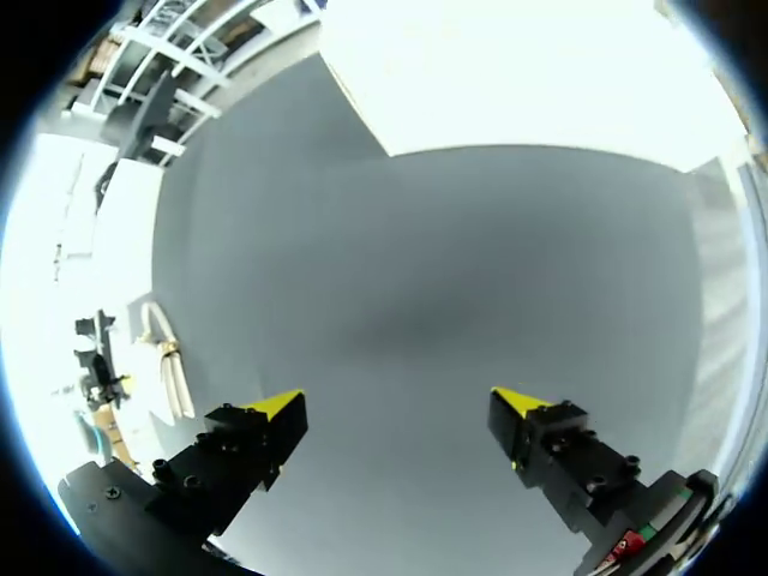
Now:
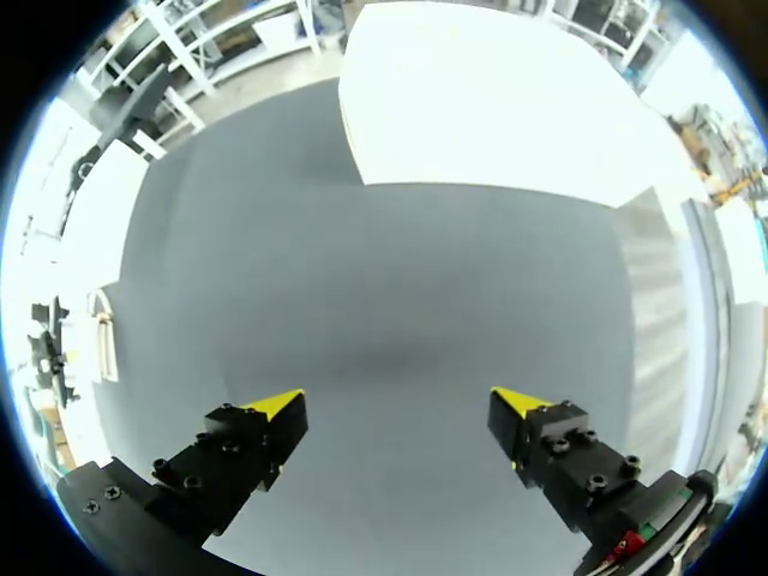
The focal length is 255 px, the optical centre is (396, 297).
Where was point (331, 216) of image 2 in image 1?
[354, 196]
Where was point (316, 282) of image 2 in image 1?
[342, 273]
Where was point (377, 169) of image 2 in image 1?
[399, 138]
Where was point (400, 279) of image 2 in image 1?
[436, 266]
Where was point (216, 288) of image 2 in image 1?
[244, 283]
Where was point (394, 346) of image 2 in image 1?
[430, 343]
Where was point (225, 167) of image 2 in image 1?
[240, 155]
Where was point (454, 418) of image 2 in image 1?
hidden
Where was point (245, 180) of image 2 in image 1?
[261, 166]
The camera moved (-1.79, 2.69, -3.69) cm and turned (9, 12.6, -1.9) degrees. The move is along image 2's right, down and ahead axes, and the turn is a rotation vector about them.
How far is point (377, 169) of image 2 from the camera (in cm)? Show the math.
In image 1: (399, 138)
Lens distortion: too large to triangulate
Depth ≈ 25.4 cm
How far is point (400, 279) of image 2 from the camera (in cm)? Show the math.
In image 1: (436, 266)
Lens distortion: small
Without the rotation = (436, 266) rotated by (-9, -12.6, 1.9) degrees = (380, 307)
Shift in y = 307 − 279 = 28 px
Pixels from centre = 307 − 297 = 10 px
Depth = (focal length × move down − pixels from centre × move ahead) / shift = (255 × 2.69 − 10 × (-3.69)) / 28 = (685.95 − (-36.9)) / 28 = 722.85 / 28 = 25.8 cm
